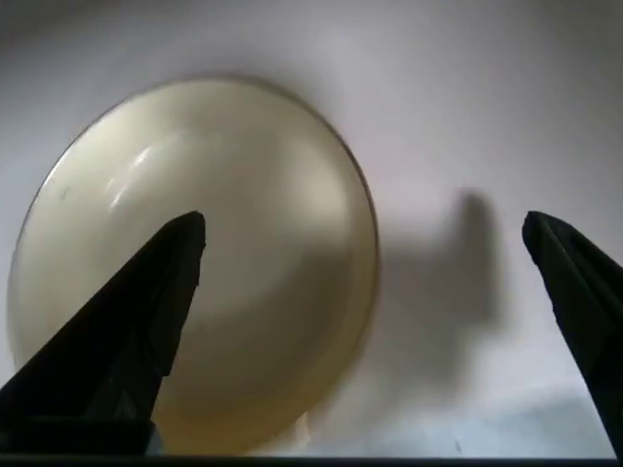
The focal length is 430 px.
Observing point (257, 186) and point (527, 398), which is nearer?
point (527, 398)

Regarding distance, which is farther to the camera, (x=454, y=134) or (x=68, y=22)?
(x=68, y=22)

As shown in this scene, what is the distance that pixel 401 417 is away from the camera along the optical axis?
0.506 feet

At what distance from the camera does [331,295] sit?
0.175 meters

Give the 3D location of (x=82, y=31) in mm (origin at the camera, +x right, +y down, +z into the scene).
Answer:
(-128, -114, 246)

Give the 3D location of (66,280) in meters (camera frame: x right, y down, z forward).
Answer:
(-0.110, 0.021, 0.198)

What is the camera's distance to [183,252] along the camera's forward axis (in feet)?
0.344

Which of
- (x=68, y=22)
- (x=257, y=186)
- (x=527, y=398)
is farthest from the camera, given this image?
(x=68, y=22)

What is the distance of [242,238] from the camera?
18.7cm

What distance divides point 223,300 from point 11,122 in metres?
0.166

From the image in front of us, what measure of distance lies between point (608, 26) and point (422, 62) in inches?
2.86

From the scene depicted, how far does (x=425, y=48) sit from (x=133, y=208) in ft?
0.492

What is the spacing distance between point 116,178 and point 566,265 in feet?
0.611

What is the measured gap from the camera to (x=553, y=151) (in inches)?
6.19

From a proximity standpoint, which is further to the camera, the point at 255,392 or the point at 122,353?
the point at 255,392

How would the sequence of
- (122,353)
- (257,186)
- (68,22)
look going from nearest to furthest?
1. (122,353)
2. (257,186)
3. (68,22)

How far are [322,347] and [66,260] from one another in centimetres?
12.3

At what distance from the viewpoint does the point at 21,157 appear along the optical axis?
23.5 centimetres

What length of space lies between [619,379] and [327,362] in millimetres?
108

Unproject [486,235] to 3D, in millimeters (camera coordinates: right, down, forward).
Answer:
(67, 1, 159)

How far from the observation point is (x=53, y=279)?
0.646 feet

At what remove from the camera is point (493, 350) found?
149 millimetres

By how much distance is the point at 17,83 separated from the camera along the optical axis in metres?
0.247
